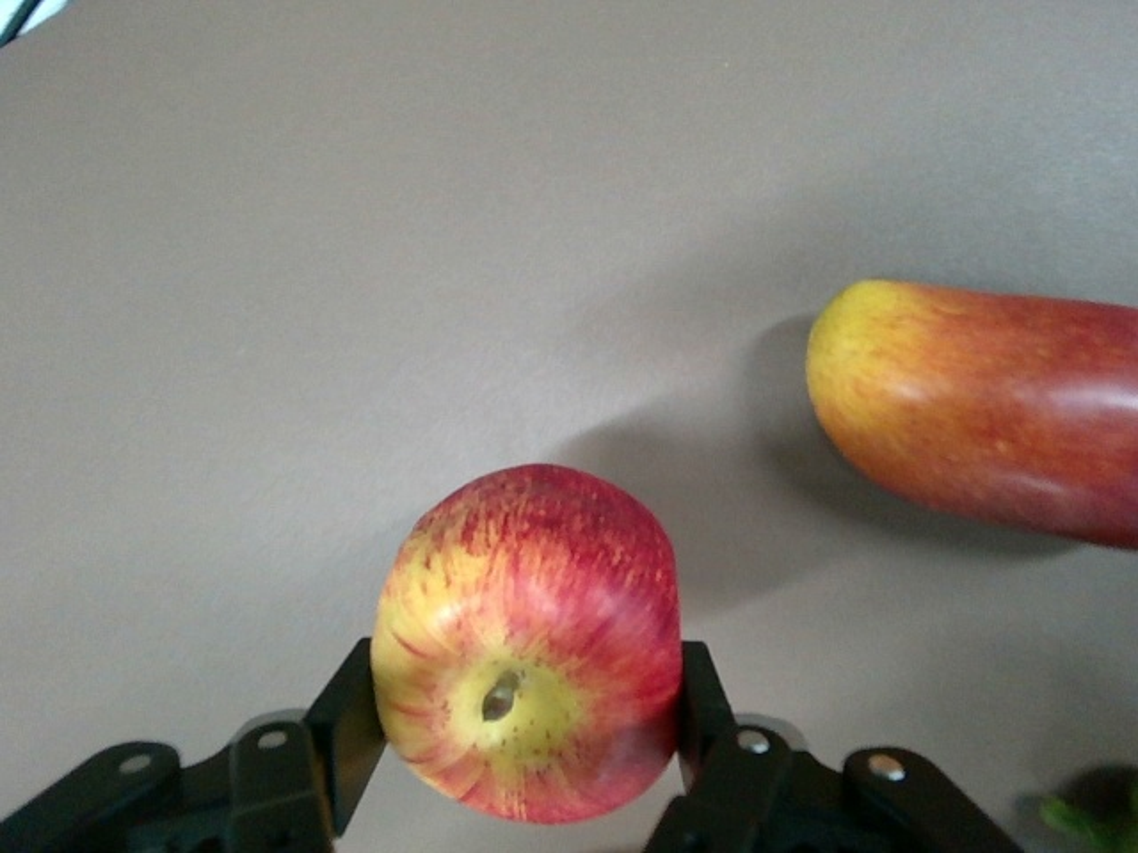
What gripper opening do I need for the apple @ x=527, y=644? -> 6.3 cm.
